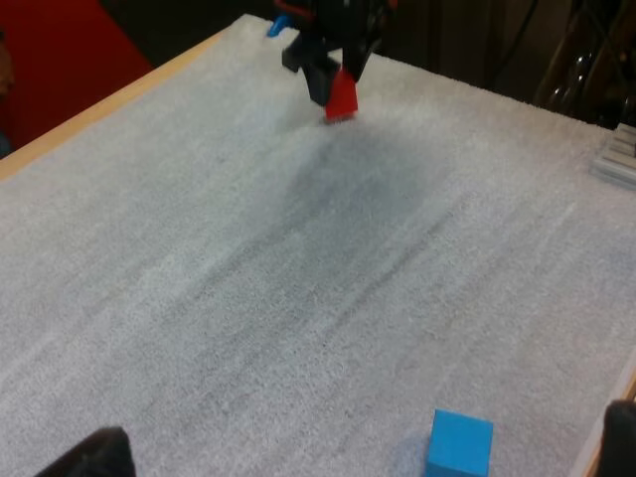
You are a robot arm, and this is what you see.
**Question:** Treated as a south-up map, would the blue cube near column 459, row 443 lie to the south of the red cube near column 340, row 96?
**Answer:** No.

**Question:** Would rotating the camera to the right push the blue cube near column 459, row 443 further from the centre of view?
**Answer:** No.

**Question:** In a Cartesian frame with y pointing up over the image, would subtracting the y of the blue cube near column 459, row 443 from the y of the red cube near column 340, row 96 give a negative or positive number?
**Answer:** Positive.

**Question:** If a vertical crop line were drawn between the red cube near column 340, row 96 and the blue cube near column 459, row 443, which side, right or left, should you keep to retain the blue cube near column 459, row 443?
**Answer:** Right.

